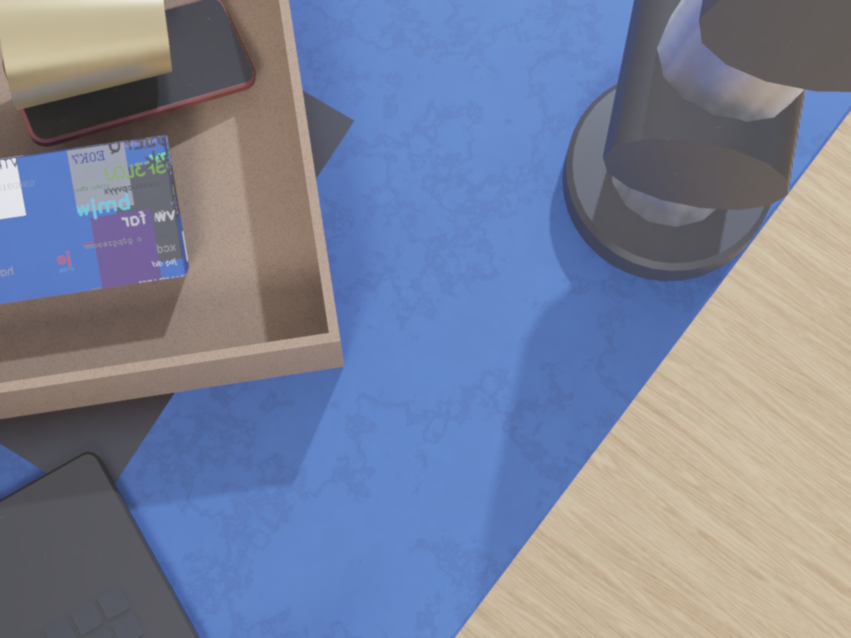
Depth to pixel (x=208, y=346), please. (in centimetres)

111.9 cm

Let me check the distance from pixel (x=214, y=435) to pixel (x=140, y=78). (in centimetres)

23.8 cm

How far does pixel (x=151, y=583) lie from the point of view of this shot? (in centimetres)

107.3 cm

